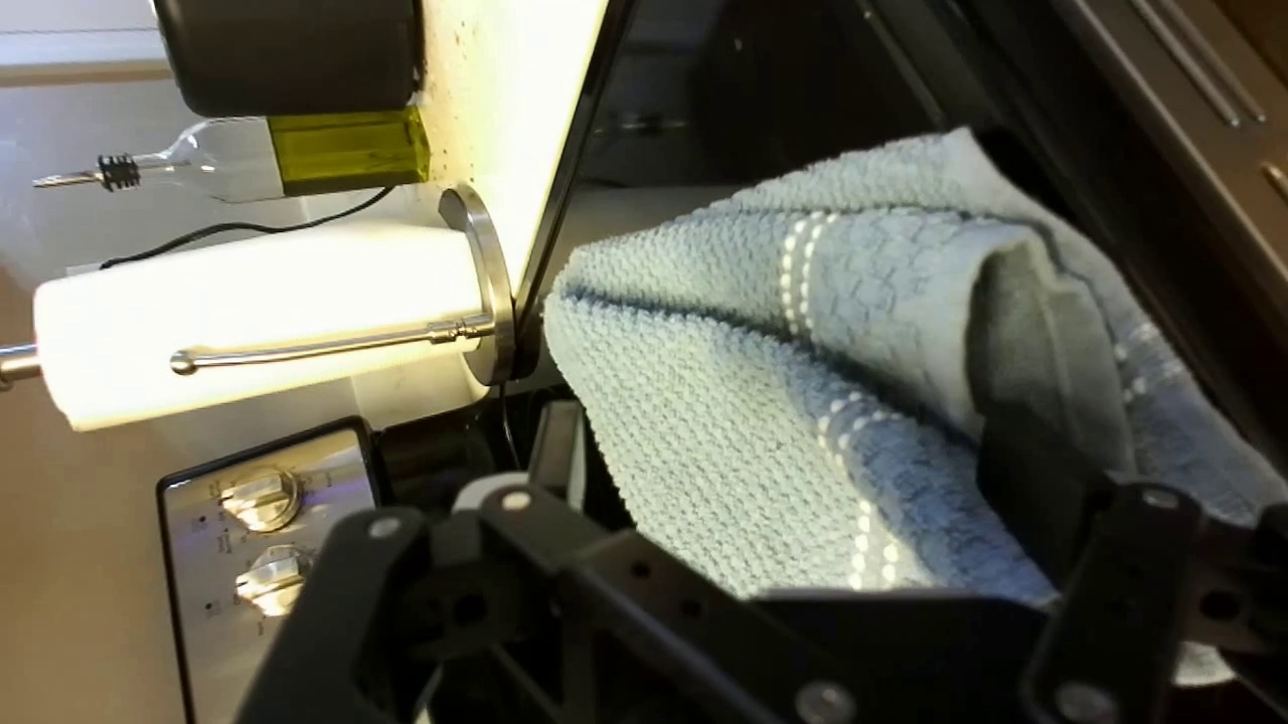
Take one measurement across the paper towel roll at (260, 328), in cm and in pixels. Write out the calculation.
True size ≈ 11.3 cm
Opposite edges: (242, 241), (273, 391)
Size in pixels = √((273 - 242)² + (391 - 241)²) = 153 px
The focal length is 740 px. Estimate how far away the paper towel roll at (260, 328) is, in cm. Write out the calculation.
Depth = focal length · true size / size in pixels = 740 · 11.3 / 153 = 54.7 cm
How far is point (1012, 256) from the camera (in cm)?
16.3
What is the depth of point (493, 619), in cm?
11.5
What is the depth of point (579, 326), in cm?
26.4
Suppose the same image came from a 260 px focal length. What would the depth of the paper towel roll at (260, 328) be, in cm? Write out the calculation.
Depth = focal length · true size / size in pixels = 260 · 11.3 / 153 = 19.2 cm
